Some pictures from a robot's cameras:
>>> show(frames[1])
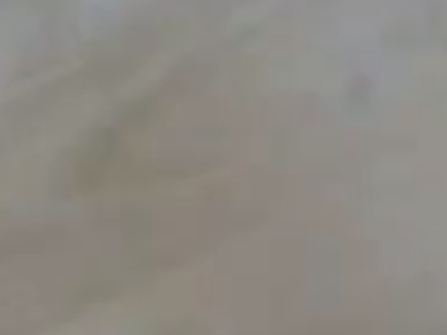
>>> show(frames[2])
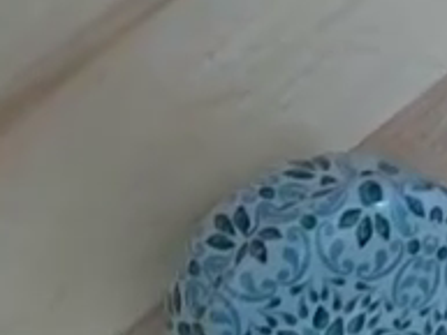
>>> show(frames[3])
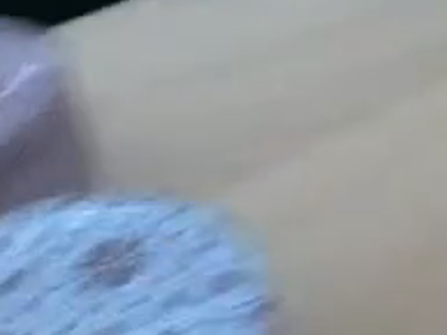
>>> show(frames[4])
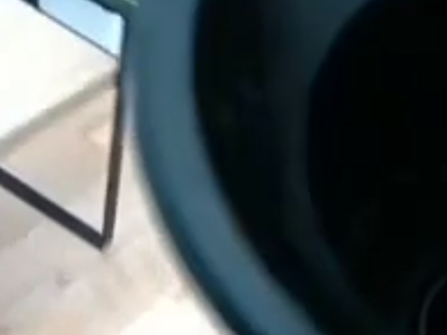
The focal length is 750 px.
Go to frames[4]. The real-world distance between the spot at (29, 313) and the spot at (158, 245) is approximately 3.8 inches.
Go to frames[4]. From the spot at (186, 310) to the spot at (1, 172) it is 6.5 inches.
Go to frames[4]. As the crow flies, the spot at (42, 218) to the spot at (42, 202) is 0.6 inches.
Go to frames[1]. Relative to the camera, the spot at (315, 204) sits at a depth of 6.5 inches.
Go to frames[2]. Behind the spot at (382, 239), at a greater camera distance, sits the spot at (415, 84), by 1.4 inches.
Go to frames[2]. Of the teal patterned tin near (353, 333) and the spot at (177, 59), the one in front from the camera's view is the teal patterned tin near (353, 333).
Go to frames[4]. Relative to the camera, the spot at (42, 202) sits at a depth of 20.9 inches.
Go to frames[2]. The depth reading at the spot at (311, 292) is 4.4 inches.
